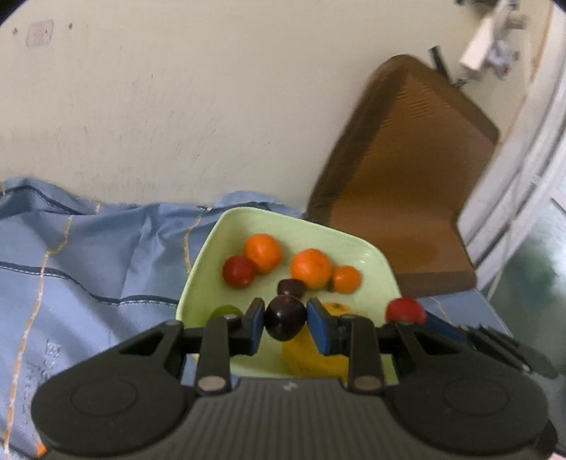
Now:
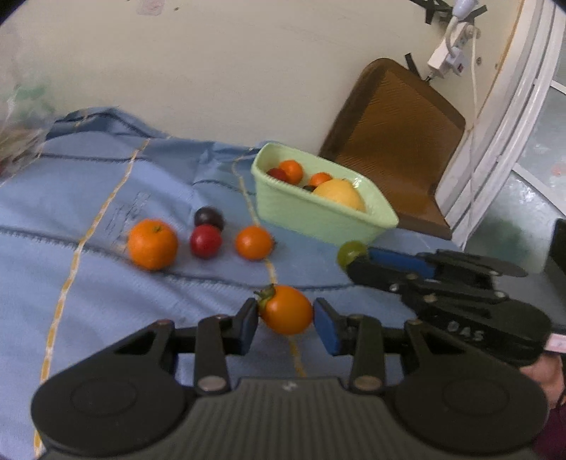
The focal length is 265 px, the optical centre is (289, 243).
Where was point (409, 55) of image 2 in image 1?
[435, 49]
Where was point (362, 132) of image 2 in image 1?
[370, 166]
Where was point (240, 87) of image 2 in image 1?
[180, 122]
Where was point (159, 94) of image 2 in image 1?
[73, 152]
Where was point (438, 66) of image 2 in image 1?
[475, 66]
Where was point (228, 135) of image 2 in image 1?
[176, 191]
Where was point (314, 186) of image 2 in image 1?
[296, 278]
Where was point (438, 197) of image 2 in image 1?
[461, 224]
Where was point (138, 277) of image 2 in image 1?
out of view
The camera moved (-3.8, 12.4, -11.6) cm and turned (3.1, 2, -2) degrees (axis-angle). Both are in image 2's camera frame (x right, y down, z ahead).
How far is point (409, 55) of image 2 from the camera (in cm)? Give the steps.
In image 1: (435, 49)
Lens distortion: too large to triangulate
Depth ~ 36.3 cm
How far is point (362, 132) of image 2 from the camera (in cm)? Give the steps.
In image 1: (370, 166)
Lens distortion: too large to triangulate
Depth ~ 43.2 cm
